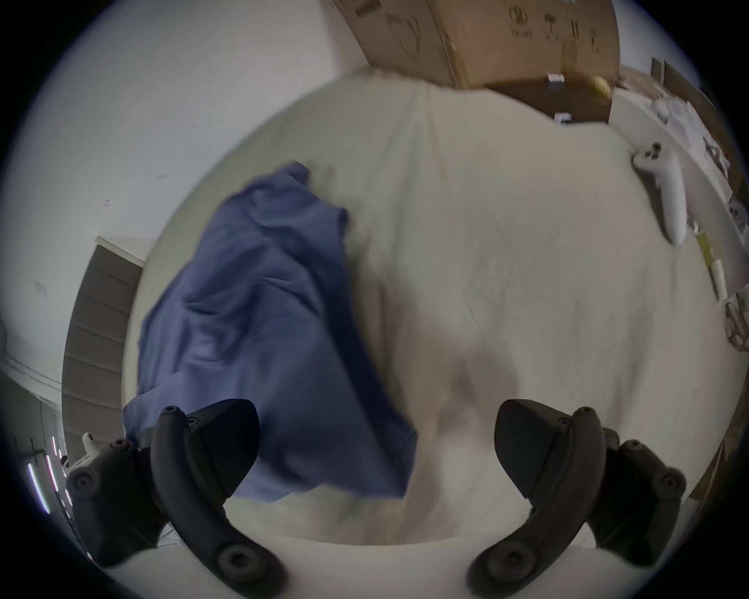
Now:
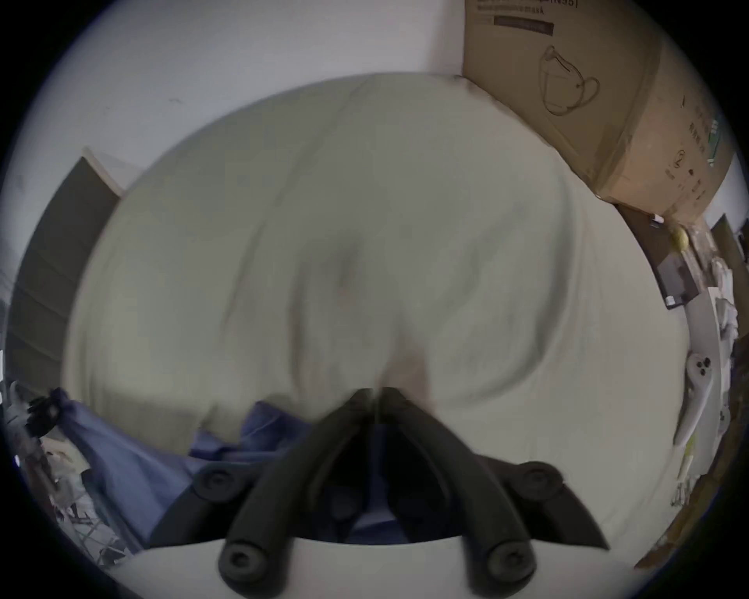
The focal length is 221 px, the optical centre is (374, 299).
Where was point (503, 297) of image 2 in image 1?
[346, 167]
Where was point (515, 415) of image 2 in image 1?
[356, 213]
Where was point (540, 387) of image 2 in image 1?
[374, 193]
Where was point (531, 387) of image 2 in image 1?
[367, 195]
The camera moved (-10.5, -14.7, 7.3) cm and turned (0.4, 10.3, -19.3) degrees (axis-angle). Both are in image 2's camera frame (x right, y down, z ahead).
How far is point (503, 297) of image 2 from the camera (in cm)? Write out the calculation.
In image 1: (346, 167)
Lens distortion: too large to triangulate
Depth by eye: about 13.3 cm
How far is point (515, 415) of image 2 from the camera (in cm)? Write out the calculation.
In image 1: (356, 213)
Lens distortion: too large to triangulate
Depth by eye: about 10.3 cm
